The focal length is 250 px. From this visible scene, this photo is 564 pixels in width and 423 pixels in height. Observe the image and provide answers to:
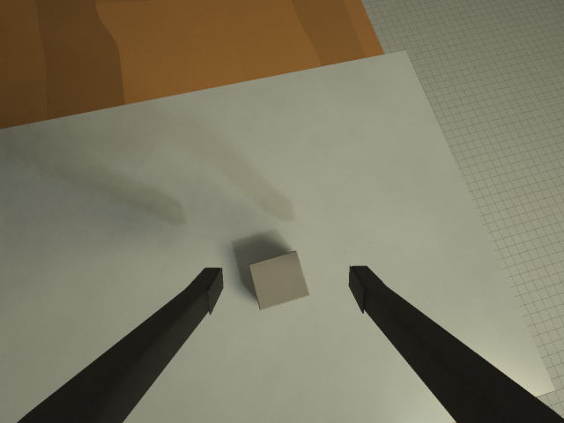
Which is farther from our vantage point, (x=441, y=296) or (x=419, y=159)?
(x=419, y=159)

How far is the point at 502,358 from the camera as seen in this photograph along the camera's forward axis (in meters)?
0.178

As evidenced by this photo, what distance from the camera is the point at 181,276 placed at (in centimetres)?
18.8

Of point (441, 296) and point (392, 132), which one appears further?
point (392, 132)

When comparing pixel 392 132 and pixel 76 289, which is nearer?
pixel 76 289

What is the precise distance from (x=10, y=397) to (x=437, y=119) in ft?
4.046

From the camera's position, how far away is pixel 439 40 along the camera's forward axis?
3.521ft

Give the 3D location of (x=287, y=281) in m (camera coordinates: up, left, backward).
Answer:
(-0.047, -0.004, -0.168)

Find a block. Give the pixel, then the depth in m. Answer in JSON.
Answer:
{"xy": [278, 280], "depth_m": 0.168}

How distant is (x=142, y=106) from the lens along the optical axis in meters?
0.222

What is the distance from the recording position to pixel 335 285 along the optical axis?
0.616 ft

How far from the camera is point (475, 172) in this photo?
93.0cm

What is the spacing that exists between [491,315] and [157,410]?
0.244 m

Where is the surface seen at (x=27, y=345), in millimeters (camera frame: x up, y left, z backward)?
(-93, 178, -175)

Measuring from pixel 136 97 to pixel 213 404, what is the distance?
253mm

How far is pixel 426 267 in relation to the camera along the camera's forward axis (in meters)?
0.192

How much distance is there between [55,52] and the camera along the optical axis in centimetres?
23.4

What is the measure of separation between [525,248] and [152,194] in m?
1.163
